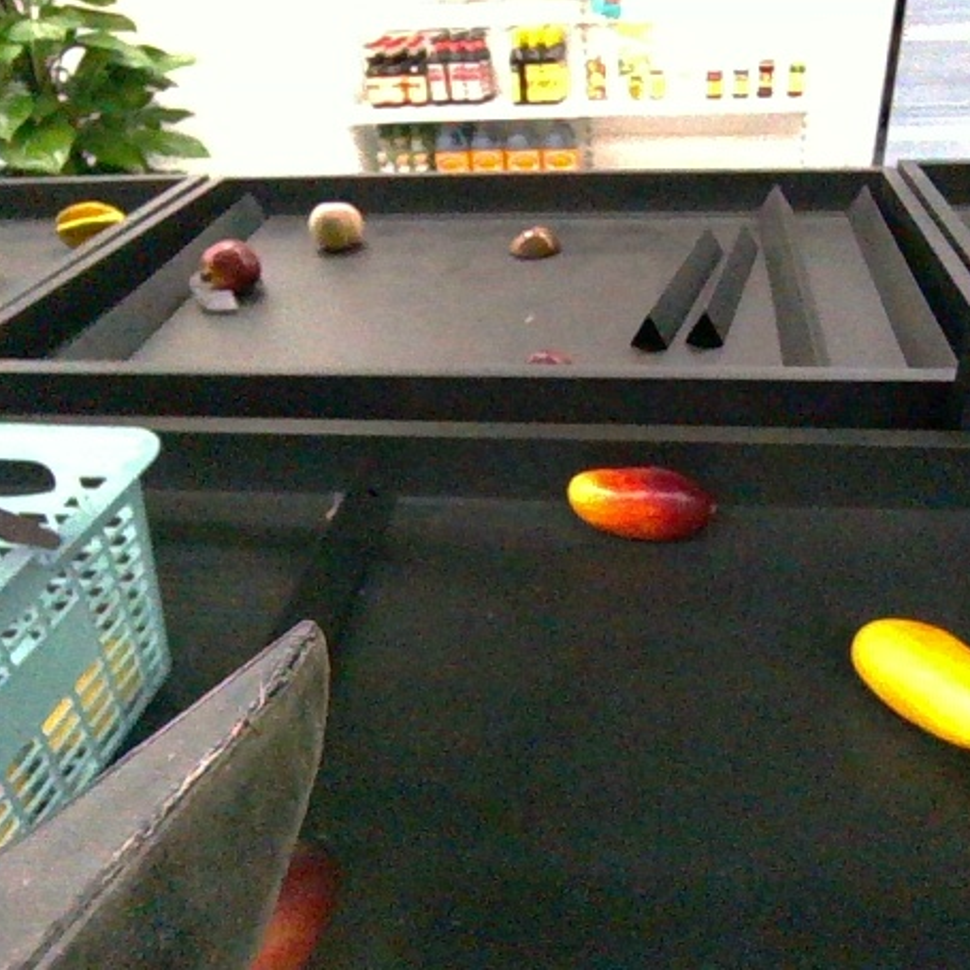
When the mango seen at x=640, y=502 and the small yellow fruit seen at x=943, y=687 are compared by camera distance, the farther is the mango.
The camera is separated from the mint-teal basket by 47 cm.
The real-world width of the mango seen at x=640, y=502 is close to 6 cm.
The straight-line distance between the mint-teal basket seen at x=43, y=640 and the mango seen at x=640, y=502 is 45 cm.
